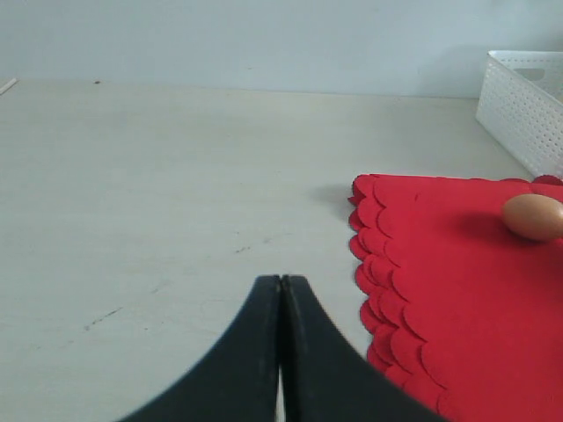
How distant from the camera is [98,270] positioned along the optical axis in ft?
1.148

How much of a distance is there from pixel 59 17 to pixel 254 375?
663mm

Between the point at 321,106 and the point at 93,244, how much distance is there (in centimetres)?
37.2

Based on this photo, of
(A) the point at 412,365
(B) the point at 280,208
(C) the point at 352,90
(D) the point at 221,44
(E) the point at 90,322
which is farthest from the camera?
(C) the point at 352,90

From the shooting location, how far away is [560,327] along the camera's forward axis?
1.057 ft

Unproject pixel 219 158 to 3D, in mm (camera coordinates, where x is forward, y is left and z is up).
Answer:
(497, 70, 38)

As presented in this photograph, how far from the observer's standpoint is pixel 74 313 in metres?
0.316

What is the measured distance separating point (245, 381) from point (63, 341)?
0.278 meters

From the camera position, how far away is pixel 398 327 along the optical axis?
31.4 cm

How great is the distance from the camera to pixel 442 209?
16.51 inches

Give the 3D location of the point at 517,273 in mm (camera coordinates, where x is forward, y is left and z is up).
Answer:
(363, -197, -68)

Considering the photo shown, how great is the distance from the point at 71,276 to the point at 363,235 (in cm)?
24.6

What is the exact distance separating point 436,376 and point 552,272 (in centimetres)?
16.1

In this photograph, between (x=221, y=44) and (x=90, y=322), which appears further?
(x=221, y=44)

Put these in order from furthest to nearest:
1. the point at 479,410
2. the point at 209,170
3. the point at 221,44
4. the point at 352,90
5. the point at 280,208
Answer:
the point at 352,90, the point at 221,44, the point at 209,170, the point at 280,208, the point at 479,410

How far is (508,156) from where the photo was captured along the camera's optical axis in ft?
1.744

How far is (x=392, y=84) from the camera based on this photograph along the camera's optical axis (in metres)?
0.659

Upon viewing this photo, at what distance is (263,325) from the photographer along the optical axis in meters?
0.088

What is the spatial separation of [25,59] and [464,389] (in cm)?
67.9

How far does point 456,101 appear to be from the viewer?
0.659m

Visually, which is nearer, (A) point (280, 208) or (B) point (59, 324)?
(B) point (59, 324)

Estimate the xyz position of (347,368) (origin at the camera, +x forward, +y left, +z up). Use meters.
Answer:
(0.073, -0.011, -0.030)
